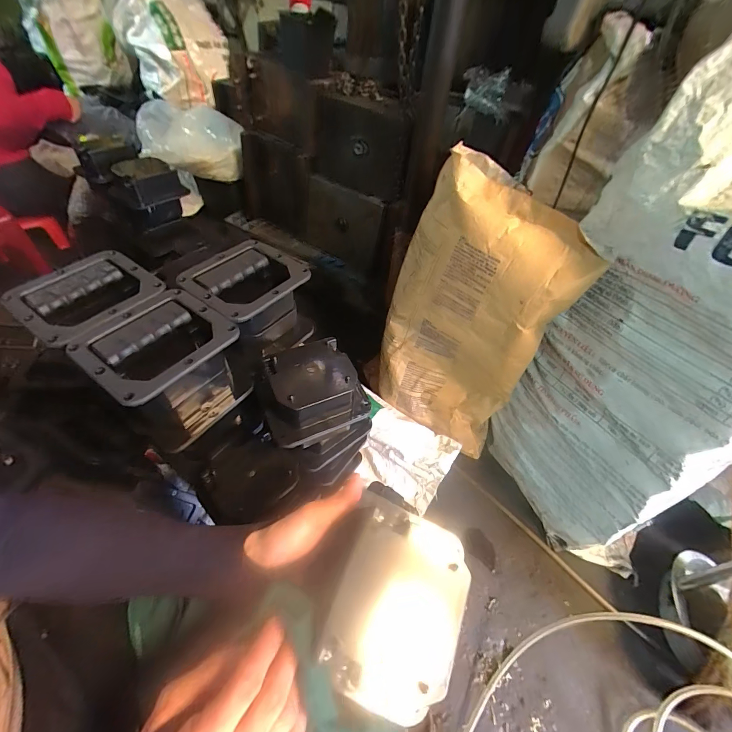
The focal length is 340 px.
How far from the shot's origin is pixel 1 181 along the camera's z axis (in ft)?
3.632

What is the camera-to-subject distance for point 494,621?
730 millimetres

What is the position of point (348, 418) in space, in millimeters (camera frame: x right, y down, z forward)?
(-25, 74, 490)

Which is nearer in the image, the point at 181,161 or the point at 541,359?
the point at 541,359

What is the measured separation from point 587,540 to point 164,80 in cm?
239.3

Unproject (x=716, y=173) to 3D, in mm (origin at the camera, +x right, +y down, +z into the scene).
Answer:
(443, -244, 435)

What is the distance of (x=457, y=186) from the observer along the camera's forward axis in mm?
583

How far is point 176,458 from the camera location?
533 mm

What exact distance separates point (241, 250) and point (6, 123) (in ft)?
3.779

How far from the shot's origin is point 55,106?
1.055 meters

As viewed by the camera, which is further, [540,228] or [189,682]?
[540,228]

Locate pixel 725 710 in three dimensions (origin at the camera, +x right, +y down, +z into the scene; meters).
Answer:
(0.690, 0.661, 0.660)

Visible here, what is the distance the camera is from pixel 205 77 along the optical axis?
1.606 meters

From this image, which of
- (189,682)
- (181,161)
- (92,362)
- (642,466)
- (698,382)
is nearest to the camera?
(189,682)

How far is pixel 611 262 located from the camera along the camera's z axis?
0.548 m

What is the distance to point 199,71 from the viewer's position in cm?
161.9

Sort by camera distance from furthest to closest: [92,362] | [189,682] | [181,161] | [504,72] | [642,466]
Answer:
[181,161] > [504,72] > [642,466] > [92,362] > [189,682]

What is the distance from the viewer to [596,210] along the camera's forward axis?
1.855 ft

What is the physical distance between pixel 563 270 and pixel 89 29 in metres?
2.731

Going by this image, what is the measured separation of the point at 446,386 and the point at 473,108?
744 millimetres

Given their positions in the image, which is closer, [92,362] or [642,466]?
[92,362]

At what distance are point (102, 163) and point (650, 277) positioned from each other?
1.162m

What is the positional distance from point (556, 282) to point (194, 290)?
56.6 centimetres
